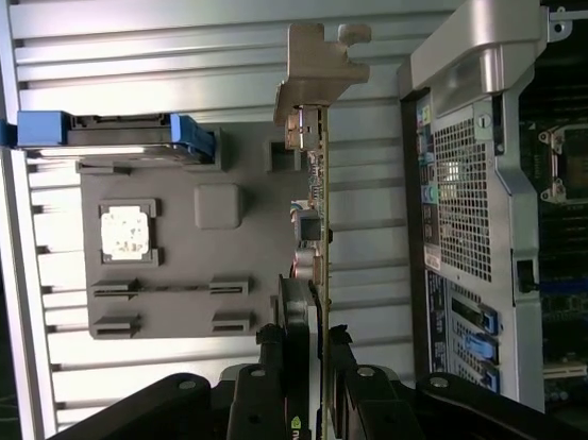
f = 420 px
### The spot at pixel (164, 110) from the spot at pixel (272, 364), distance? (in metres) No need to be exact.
0.35

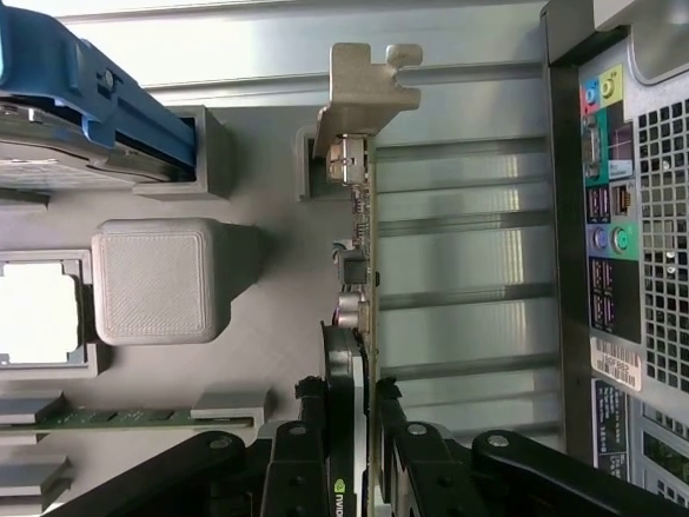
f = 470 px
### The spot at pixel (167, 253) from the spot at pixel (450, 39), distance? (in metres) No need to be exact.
0.21

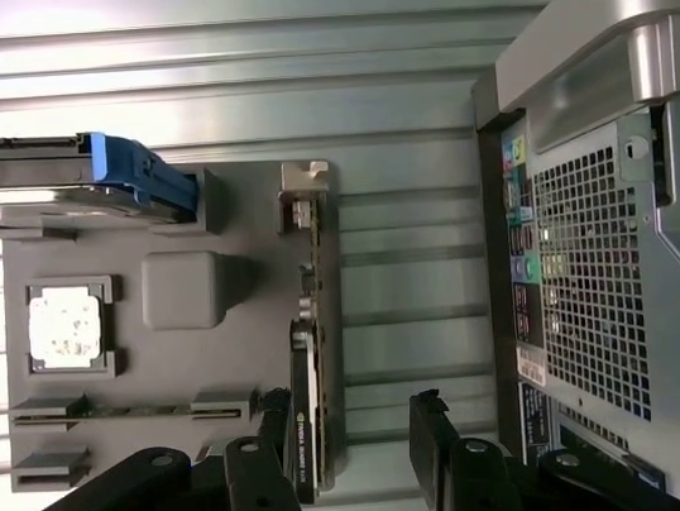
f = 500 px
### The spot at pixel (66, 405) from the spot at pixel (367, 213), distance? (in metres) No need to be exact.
0.22

